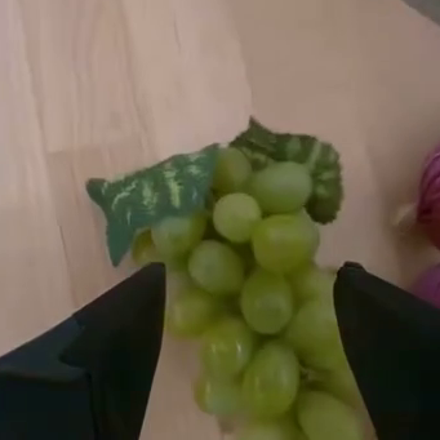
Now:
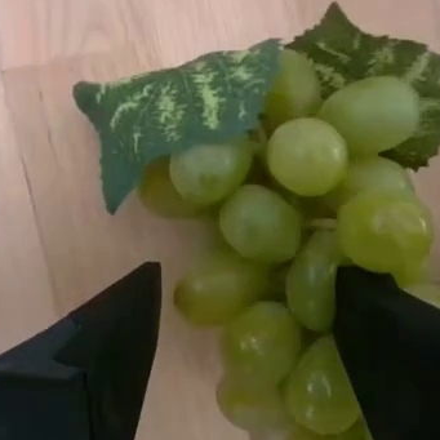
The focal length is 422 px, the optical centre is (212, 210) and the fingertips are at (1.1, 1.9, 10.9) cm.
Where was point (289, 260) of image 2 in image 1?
[239, 285]
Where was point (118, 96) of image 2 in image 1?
[116, 188]
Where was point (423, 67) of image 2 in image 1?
[319, 150]
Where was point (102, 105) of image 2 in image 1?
[106, 195]
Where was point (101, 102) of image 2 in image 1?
[105, 194]
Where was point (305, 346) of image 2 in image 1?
[256, 348]
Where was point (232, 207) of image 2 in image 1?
[195, 255]
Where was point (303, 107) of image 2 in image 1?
[238, 184]
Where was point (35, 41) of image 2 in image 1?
[71, 135]
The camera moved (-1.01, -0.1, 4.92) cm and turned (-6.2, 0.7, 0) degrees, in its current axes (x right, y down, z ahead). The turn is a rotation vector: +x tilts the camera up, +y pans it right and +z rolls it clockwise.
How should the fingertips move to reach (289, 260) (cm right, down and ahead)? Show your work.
In image 1: (239, 285)
Lens distortion: small
Without the rotation = (239, 285) rotated by (6.2, -0.7, 0) degrees = (234, 239)
Disparity in x = 234 - 289 = -55 px
Pixels from centre = 234 - 212 = 22 px
Depth = (focal length · move right - pixels from centre · move ahead) / disparity = (422 · (-1.01) - 22 · 4.92) / (-55) = (-426.22 - 108.24) / (-55) = -534.46 / (-55) = 9.7 cm
Right of the camera = (x - centre x) · depth / focal length = (289 - 212) · 9.7 / 422 = 1.8 cm
Down from the camera = (y - centre y) · depth / focal length = (260 - 210) · 9.7 / 422 = 1.1 cm
From the fingertips = (right, down, depth) - fingertips = (1.8, 1.1, 9.7) - (1.1, 1.9, 10.9) = (0.7, -0.8, -1.2) cm
Between the fingers? maybe
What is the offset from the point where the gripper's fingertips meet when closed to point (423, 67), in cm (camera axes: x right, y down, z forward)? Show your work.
In image 1: (319, 150)
Lens distortion: small
Without the rotation = (319, 150) rotated by (6.2, -0.7, 0) degrees = (316, 103)
Disparity in x = 316 - 423 = -107 px
Pixels from centre = 316 - 212 = 104 px
Depth = (focal length · move right - pixels from centre · move ahead) / disparity = (422 · (-1.01) - 104 · 4.92) / (-107) = (-426.22 - 511.68) / (-107) = -937.9 / (-107) = 8.8 cm
Right of the camera = (x - centre x) · depth / focal length = (423 - 212) · 8.8 / 422 = 4.4 cm
Down from the camera = (y - centre y) · depth / focal length = (67 - 210) · 8.8 / 422 = -3.0 cm
From the fingertips = (right, down, depth) - fingertips = (4.4, -3.0, 8.8) - (1.1, 1.9, 10.9) = (3.3, -4.9, -2.1) cm
Between the fingers? no
